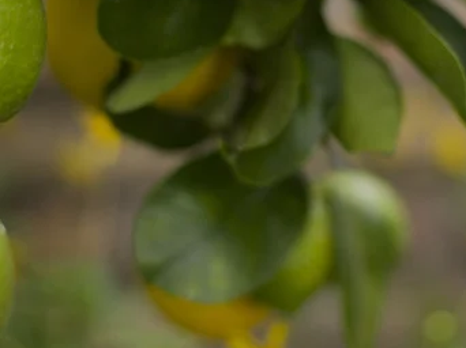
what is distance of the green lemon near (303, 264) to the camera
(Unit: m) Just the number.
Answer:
0.627
